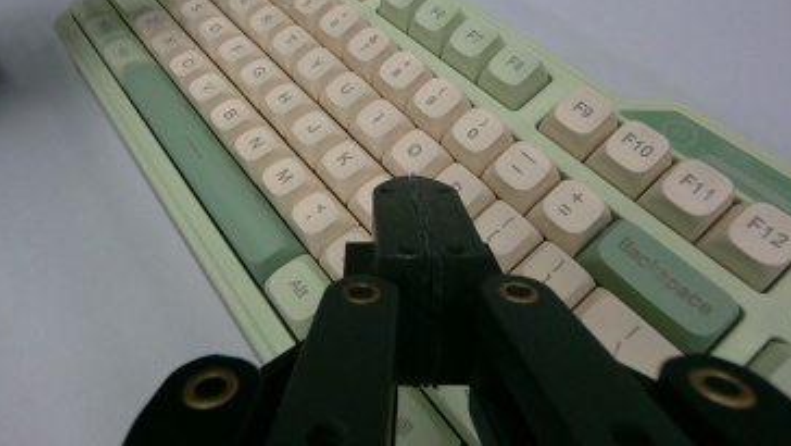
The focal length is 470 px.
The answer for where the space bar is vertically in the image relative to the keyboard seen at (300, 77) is down.
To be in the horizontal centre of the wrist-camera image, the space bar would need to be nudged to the right.
